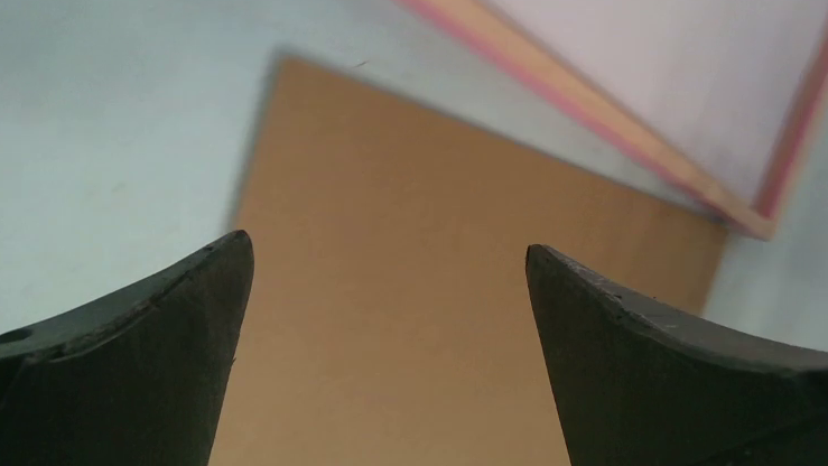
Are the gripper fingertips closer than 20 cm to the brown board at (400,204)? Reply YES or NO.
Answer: YES.
